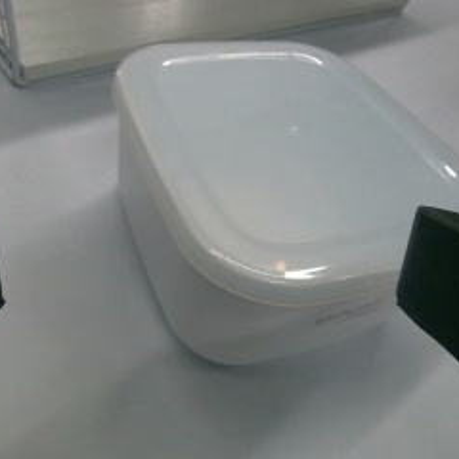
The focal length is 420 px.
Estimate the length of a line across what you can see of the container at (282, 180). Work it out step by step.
True size ≈ 13.2 cm
Edge pixels: (261, 42), (351, 334)
Size in pixels = √((351 − 261)² + (334 − 42)²) = 306 px
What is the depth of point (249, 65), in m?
0.176
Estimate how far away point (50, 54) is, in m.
0.254
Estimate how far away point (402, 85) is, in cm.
32.2
